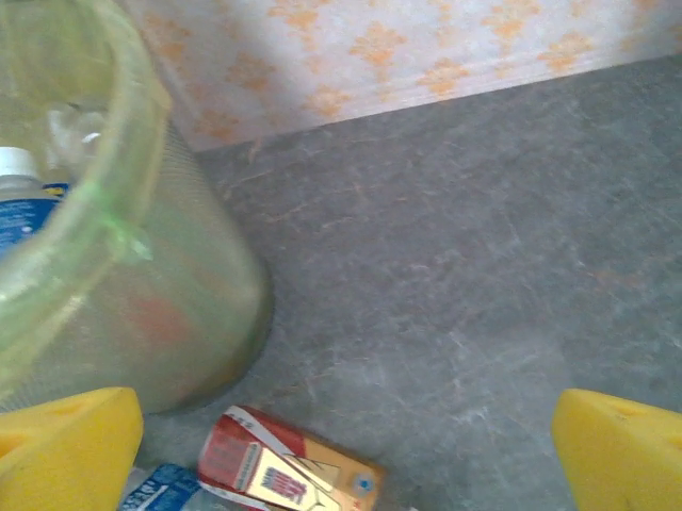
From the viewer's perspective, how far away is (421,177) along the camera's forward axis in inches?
18.97

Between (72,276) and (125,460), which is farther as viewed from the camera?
(72,276)

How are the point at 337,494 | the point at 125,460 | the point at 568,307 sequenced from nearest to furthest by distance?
the point at 125,460 < the point at 337,494 < the point at 568,307

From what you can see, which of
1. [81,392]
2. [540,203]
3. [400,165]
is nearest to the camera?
[81,392]

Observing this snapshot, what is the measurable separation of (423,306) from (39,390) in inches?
12.24

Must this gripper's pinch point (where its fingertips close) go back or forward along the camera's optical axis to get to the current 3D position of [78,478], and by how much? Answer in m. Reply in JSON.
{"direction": "back", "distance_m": 0.020}

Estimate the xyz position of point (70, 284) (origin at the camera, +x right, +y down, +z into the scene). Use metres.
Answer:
(-0.118, 0.014, 0.178)

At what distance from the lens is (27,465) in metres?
0.062

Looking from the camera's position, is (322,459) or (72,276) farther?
(322,459)

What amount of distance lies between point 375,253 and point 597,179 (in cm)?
25.0

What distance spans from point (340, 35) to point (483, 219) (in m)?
0.246

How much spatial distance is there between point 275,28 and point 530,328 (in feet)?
1.272

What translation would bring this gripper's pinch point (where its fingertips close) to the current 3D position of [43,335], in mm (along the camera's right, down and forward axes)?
(-134, 2, 89)

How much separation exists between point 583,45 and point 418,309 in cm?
36.3

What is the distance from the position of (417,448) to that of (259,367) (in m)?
0.168

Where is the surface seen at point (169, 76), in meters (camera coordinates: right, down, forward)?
(-0.194, -0.195, 0.457)

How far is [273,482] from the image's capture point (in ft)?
1.020

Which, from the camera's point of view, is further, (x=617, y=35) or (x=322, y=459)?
(x=617, y=35)

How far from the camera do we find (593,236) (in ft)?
1.365

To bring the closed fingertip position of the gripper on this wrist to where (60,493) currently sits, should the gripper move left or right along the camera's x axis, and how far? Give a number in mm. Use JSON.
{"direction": "left", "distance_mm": 48}

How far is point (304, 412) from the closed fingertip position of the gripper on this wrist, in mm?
321

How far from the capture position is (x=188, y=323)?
288 millimetres

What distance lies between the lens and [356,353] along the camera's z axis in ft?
1.334

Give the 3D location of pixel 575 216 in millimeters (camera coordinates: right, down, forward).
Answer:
(239, -37, 428)

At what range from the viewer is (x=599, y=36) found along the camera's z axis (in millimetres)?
467

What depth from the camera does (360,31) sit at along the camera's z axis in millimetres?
434

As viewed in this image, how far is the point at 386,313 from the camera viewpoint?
1.373 feet
